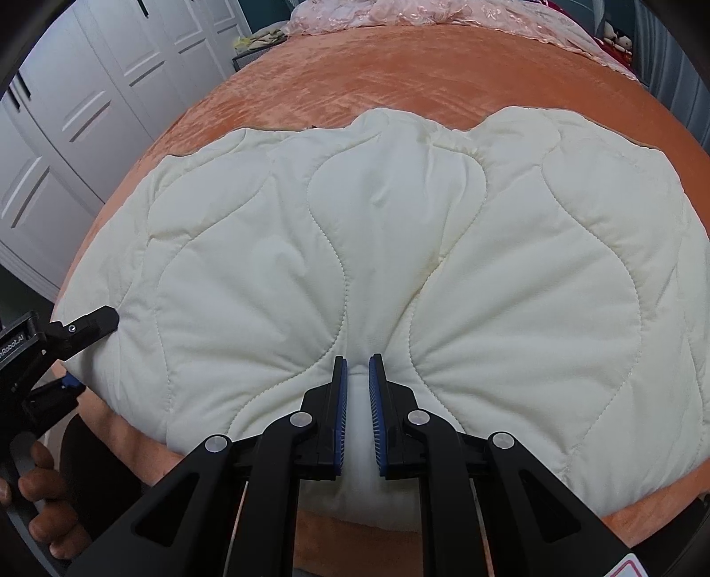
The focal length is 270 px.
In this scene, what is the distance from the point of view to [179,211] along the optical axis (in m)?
0.156

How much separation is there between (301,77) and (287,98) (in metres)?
0.129

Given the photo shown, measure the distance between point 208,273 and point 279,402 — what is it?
8.0cm

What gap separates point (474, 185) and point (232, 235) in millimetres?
139

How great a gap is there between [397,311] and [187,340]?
112 millimetres

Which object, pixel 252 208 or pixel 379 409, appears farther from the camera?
pixel 252 208

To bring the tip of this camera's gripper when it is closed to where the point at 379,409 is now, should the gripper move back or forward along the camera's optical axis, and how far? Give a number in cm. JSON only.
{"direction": "back", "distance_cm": 4.8}

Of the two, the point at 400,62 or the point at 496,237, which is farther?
the point at 400,62

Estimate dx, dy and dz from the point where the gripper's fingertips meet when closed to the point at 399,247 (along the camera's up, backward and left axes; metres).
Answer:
(0.061, 0.000, -0.020)

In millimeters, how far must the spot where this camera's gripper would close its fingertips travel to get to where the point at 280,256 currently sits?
70

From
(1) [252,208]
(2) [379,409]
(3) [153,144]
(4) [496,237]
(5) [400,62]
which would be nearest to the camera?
(2) [379,409]

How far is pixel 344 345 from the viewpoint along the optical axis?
0.397ft

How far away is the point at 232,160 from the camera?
0.582 feet

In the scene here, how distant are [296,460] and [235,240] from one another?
12.0cm

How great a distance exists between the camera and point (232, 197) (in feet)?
0.505

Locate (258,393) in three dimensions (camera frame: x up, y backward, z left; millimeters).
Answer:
(-44, -116, 45)

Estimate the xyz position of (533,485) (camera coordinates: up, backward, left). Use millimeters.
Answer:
(-46, -45, -43)

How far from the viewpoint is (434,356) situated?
109 mm

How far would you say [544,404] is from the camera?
0.084 m

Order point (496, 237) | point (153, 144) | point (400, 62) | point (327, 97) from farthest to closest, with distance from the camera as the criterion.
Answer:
point (153, 144)
point (400, 62)
point (327, 97)
point (496, 237)

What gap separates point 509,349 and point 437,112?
0.943 ft

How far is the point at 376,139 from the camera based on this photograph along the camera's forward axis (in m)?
0.164

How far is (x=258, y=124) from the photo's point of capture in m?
0.329

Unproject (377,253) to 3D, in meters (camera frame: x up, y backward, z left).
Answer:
(0.021, -0.130, -0.010)

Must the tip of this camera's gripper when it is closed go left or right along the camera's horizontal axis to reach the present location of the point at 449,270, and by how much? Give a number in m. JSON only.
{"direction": "right", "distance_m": 0.042}

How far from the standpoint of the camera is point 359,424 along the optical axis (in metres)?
0.098

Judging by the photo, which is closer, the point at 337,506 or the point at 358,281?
the point at 337,506
